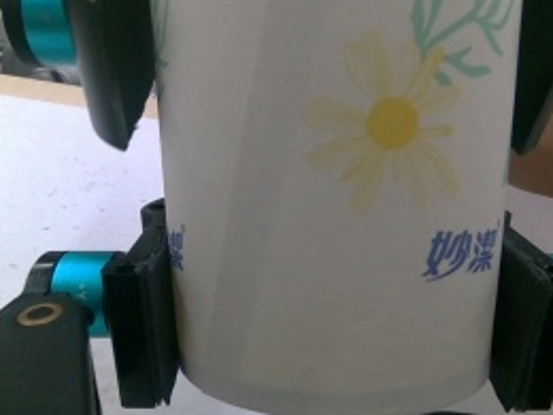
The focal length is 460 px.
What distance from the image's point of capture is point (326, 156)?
2.09 inches

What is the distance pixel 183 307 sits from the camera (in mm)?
68

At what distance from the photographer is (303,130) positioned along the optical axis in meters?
0.053

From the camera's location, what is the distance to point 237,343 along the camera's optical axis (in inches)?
2.40

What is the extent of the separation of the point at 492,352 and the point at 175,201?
2.13 inches

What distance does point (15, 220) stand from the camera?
1.057ft

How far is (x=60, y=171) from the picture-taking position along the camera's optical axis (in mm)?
389

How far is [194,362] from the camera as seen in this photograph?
67 millimetres

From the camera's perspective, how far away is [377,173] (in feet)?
0.175

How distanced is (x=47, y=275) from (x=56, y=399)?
2.6cm

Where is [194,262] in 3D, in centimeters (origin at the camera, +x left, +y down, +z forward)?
(1.1, 0.8, 6.3)

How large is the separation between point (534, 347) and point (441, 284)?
1.8cm

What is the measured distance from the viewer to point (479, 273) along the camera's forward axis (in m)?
0.062

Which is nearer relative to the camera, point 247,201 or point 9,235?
point 247,201

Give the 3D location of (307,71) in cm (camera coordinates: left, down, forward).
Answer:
(-0.3, -1.5, 5.2)

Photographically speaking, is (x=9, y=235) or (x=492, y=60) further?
(x=9, y=235)

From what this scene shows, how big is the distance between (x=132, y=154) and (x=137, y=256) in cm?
38.6

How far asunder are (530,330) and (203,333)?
45mm

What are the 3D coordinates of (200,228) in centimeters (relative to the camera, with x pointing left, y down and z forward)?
(1.0, 0.3, 6.1)

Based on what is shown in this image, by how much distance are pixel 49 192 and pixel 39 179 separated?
0.067 feet
